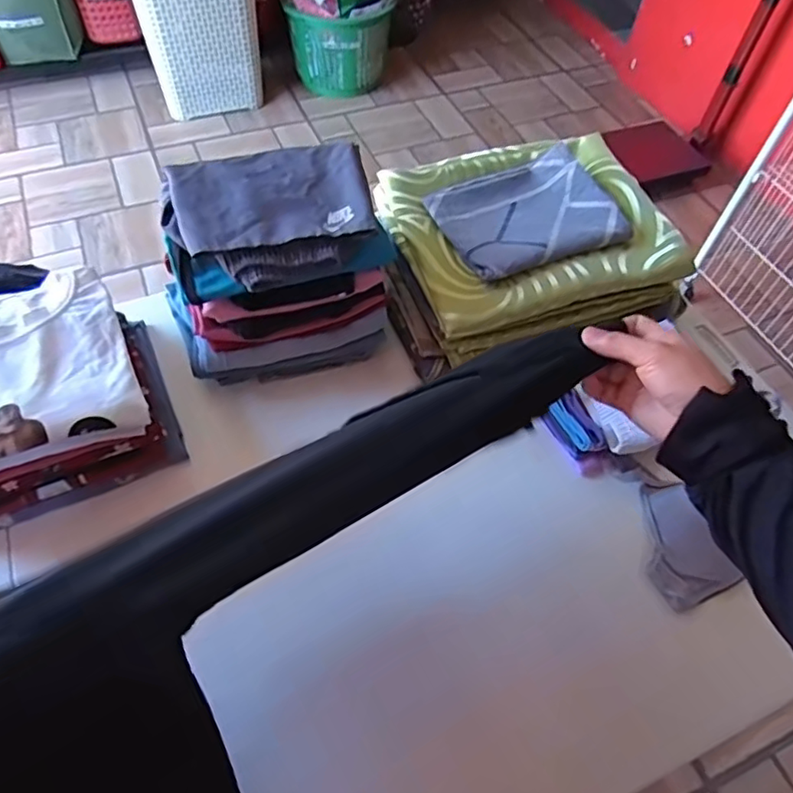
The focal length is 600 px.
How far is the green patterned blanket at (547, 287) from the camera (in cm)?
78.5
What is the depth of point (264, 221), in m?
0.616
